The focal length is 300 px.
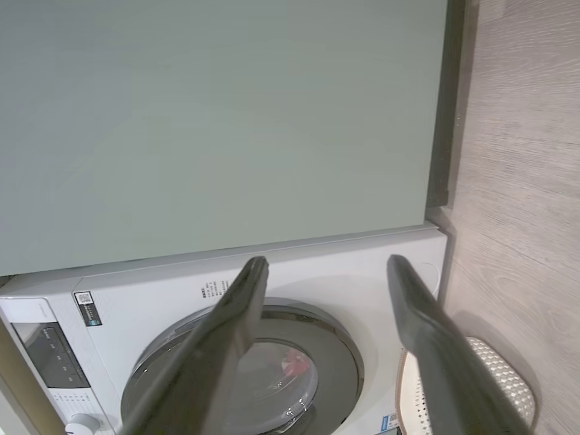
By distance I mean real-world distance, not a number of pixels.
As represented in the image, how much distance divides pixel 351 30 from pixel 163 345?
0.618 meters

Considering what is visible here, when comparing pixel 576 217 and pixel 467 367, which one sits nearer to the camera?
pixel 467 367

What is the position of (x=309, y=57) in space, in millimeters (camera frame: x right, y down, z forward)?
(32, -253, 487)

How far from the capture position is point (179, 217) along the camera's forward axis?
52.2cm

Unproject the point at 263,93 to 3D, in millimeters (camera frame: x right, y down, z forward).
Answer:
(-40, -195, 491)

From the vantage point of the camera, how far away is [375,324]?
65.4 cm

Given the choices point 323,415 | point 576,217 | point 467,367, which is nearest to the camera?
point 467,367

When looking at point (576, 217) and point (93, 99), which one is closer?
point (576, 217)

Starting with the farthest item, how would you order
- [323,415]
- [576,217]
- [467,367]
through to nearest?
[323,415] > [576,217] > [467,367]

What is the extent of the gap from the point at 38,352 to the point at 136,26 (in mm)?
573

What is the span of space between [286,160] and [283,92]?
0.348 feet

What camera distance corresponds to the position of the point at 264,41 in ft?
1.546

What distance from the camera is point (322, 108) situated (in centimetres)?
51.1

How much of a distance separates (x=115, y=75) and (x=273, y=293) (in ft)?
1.397

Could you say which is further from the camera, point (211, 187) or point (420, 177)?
point (420, 177)

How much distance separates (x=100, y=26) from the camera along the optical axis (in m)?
0.434

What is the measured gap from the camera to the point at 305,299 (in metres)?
0.596

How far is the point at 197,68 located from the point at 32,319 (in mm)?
503

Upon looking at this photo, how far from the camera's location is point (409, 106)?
1.749 feet

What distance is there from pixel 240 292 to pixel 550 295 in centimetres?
55.3

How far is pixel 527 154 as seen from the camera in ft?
1.475

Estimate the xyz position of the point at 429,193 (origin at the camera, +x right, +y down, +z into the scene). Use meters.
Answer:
(0.302, -0.053, 0.613)

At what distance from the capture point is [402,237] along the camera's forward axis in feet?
2.011
